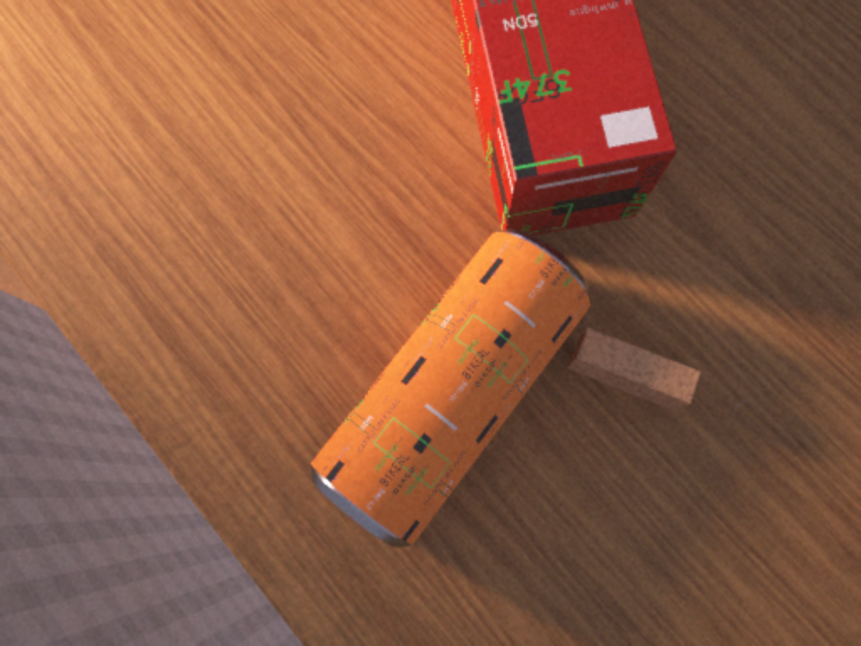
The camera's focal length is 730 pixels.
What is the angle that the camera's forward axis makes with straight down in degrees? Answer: About 13°.
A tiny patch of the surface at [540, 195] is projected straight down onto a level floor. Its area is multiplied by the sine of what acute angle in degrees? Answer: About 0°.
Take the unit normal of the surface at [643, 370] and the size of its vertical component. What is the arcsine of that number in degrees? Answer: About 89°.
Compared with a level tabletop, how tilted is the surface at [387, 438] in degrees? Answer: About 11°.
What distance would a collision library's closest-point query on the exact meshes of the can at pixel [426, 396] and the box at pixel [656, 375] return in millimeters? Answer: About 4 millimeters.
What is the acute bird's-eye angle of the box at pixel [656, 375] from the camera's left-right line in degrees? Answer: About 23°.
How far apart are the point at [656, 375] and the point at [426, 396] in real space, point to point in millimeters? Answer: About 100 millimeters.
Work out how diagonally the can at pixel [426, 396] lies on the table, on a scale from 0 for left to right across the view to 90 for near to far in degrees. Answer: About 52°.
